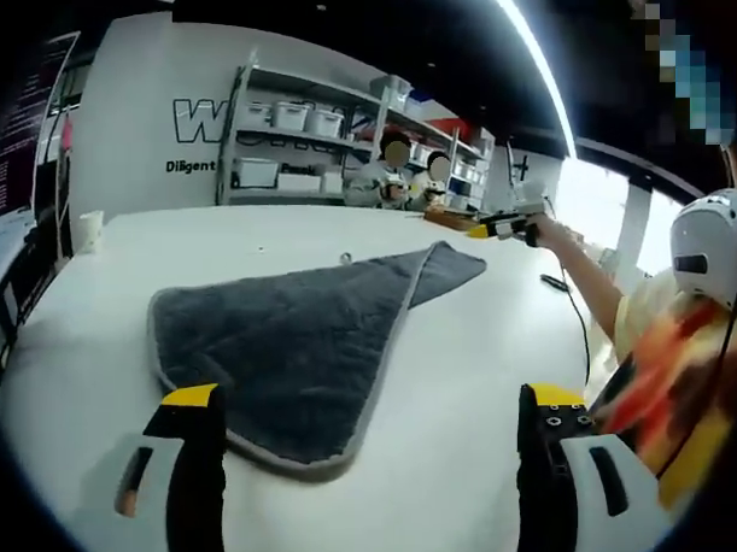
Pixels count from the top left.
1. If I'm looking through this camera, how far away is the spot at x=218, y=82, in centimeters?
167.1cm
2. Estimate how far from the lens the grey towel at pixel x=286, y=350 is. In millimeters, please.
227mm
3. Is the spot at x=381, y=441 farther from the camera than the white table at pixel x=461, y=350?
No
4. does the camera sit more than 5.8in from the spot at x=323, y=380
Yes
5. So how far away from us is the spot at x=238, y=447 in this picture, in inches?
5.2in
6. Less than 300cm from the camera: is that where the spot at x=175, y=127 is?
Yes
